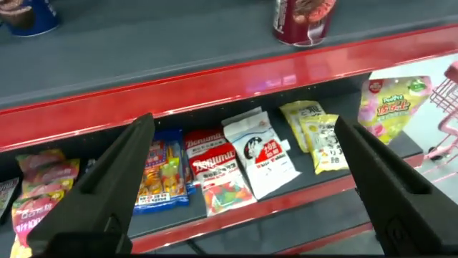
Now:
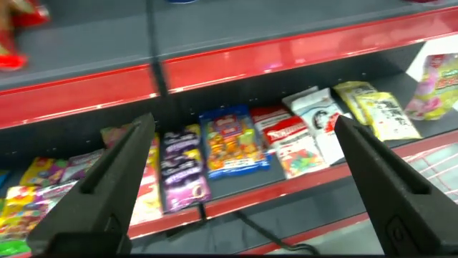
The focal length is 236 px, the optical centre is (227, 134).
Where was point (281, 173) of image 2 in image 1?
[204, 208]
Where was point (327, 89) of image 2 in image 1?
[266, 112]
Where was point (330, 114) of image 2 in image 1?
[265, 141]
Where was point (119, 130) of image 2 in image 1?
[38, 157]
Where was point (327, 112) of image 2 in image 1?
[262, 139]
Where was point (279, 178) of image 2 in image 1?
[199, 215]
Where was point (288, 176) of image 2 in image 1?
[210, 213]
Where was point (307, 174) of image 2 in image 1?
[231, 210]
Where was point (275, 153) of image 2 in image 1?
[199, 186]
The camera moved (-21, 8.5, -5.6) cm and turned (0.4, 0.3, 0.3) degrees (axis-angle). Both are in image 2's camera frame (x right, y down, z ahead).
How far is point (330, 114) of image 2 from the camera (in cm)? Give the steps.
Match in image 1: (265, 141)
Lens distortion: small
Corrected for the turn = (265, 141) rotated by (-0.4, -0.3, -0.3) degrees = (264, 142)
Parallax in x = 264 - 330 = -66 px
Pixels from centre = 264 - 227 = 37 px
Depth = (focal length * move right - pixels from centre * move ahead) / parallax = (236 * (-21) - 37 * (-5.6)) / (-66) = (-4956 - (-207.2)) / (-66) = -4748.8 / (-66) = 72.0 cm
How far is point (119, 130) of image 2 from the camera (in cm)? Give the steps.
Match in image 1: (38, 157)
Lens distortion: small
Corrected for the turn = (38, 157) rotated by (-0.4, -0.3, -0.3) degrees = (36, 160)
Parallax in x = 36 - 119 = -83 px
Pixels from centre = 36 - 227 = -191 px
Depth = (focal length * move right - pixels from centre * move ahead) / parallax = (236 * (-21) - (-191) * (-5.6)) / (-83) = (-4956 - 1069.6) / (-83) = -6025.6 / (-83) = 72.6 cm
